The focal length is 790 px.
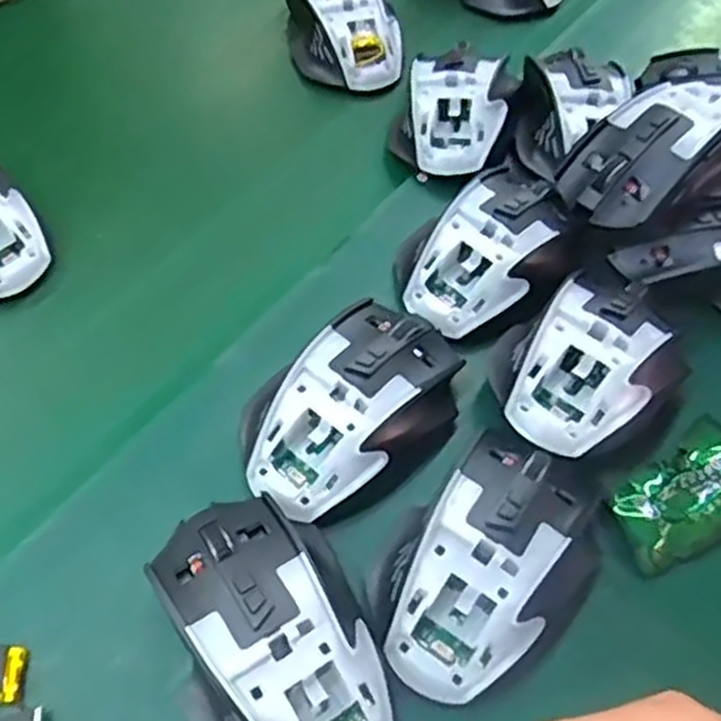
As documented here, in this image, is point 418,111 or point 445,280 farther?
point 418,111

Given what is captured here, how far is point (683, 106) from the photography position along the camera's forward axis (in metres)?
0.405

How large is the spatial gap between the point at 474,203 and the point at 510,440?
0.424 ft

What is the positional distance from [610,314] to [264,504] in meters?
0.176

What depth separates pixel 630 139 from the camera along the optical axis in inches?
16.03

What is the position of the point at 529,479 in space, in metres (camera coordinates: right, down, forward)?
(0.070, 0.050, 0.335)

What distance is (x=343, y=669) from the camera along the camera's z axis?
0.293m

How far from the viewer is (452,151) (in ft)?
1.513

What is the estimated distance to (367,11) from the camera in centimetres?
52.1

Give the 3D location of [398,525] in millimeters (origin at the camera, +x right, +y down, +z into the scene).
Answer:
(17, 72, 351)

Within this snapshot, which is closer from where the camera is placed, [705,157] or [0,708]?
[0,708]

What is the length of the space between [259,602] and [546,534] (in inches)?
4.60

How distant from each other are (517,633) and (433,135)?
0.287 metres

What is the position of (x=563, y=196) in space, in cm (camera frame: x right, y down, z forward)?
(11.0, -8.9, 42.8)

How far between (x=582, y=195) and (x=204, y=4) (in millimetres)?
944

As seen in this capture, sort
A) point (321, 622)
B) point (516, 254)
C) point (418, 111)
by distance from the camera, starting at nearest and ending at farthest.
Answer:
point (321, 622), point (516, 254), point (418, 111)

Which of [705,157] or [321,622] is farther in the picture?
[705,157]

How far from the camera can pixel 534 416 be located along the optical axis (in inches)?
13.84

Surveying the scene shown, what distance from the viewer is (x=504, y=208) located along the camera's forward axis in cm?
40.8

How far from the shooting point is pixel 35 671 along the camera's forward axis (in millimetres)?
314

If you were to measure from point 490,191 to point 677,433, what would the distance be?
15.3 cm

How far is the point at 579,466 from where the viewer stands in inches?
14.04

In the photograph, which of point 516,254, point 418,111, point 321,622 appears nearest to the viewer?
point 321,622
